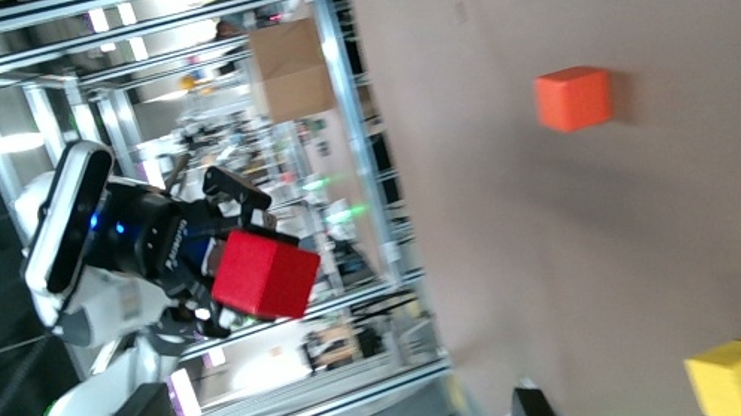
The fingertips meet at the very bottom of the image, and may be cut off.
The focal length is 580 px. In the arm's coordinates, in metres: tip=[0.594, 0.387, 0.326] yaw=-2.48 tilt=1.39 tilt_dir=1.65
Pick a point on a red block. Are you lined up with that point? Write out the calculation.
Red block: at (266, 276)
Going straight down, the gripper lands: right of the image
Error right in the image ≈ -0.115 m
Error up in the image ≈ -0.177 m
Image right, in the arm's axes = (cos(yaw), sin(yaw)) = (cos(-2.48), sin(-2.48)) = (-0.789, -0.614)
Image up, in the arm's axes = (-sin(yaw), cos(yaw)) = (0.614, -0.789)
Move = error right × image right + error up × image up = -0.115 × (-0.789, -0.614) + (-0.177) × (0.614, -0.789) = (-0.018, 0.210) m
Target = tip + move = (0.594, 0.387) + (-0.018, 0.210) = (0.576, 0.597) m
Distance to move = √((-0.018)² + 0.210²) = 0.211 m
Lined up (within 0.02 m)? 0.211 ≥ 0.02, so no
